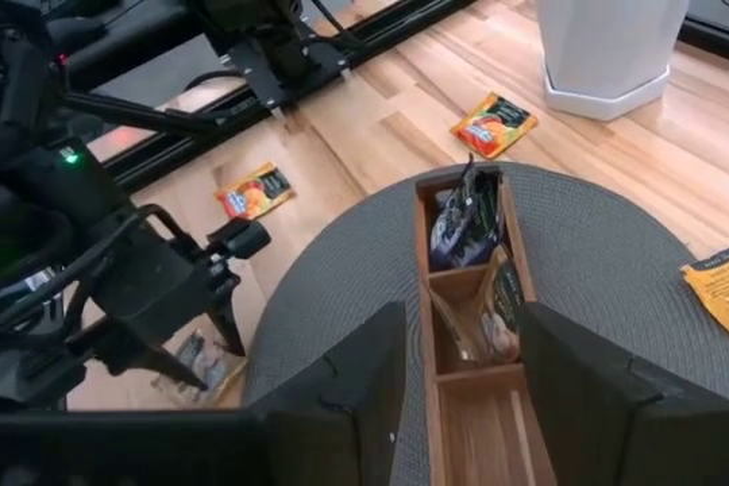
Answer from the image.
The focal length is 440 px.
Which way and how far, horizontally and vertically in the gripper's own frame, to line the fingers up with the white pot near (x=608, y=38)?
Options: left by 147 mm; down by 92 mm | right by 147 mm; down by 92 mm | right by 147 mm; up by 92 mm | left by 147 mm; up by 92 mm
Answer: right by 147 mm; up by 92 mm
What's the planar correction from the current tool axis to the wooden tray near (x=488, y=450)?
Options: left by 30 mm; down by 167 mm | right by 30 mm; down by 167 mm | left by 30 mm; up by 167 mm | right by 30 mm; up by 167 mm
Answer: right by 30 mm; down by 167 mm
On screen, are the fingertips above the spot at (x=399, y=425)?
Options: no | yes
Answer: yes
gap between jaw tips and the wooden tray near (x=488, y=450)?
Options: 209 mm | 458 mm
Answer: 209 mm
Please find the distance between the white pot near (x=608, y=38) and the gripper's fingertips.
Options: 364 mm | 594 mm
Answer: 364 mm
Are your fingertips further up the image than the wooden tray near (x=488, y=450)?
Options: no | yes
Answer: yes
